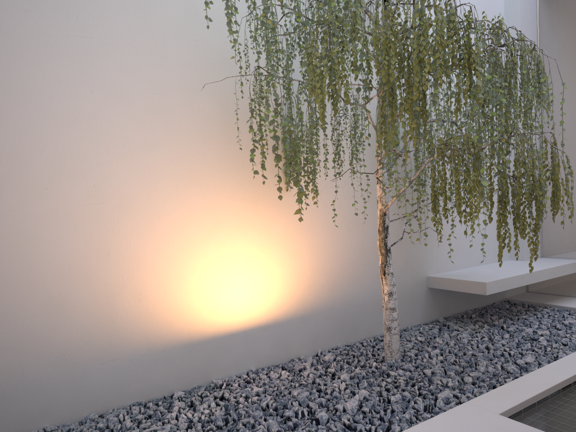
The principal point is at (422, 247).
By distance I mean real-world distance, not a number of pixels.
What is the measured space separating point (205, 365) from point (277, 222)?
1.02 meters

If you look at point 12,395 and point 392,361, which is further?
point 392,361

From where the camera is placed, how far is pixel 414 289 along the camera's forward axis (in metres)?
4.11

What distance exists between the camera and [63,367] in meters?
2.50

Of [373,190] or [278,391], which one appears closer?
[278,391]

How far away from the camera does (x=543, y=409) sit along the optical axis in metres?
2.39

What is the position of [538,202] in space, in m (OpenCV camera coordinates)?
(0.63, -0.25, 2.56)

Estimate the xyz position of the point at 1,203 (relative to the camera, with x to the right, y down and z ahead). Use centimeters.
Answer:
(-206, -22, 232)

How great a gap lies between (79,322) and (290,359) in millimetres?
1290

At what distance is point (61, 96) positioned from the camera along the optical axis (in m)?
2.45

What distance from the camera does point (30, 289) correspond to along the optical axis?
240cm

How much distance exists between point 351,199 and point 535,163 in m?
1.44

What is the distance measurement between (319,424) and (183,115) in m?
1.99

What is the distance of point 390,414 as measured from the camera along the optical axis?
2396mm

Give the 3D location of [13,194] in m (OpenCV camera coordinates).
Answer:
(-2.03, -0.26, 2.34)

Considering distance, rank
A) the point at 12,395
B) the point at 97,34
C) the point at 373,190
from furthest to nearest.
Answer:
the point at 373,190, the point at 97,34, the point at 12,395

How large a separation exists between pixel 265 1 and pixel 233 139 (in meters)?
1.08

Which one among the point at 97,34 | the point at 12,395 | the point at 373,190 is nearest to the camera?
the point at 12,395

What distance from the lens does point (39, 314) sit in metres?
2.43

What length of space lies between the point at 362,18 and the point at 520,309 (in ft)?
9.82

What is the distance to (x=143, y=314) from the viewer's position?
274 centimetres

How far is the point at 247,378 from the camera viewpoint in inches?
118

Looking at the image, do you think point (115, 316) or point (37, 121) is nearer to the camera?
point (37, 121)
